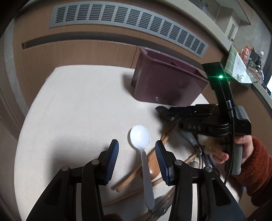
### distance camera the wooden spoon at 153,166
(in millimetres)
I'd estimate 142 millimetres.

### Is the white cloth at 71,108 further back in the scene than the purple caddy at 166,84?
nope

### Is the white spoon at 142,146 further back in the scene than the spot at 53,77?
nope

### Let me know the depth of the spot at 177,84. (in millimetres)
212 millimetres.

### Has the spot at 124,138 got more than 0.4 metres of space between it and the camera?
nope

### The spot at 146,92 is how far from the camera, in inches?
It's roughly 8.8 inches from the lens.

